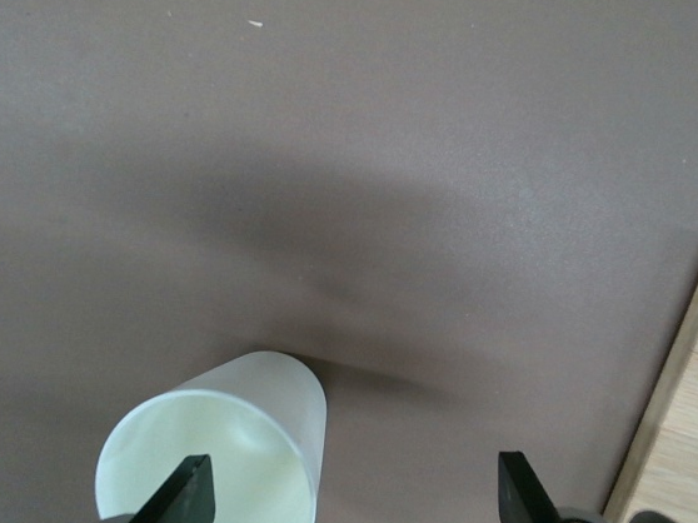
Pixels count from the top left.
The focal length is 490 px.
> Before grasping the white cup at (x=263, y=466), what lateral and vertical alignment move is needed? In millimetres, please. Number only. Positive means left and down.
(47, 33)
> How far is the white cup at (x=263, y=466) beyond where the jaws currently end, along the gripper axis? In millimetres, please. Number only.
60
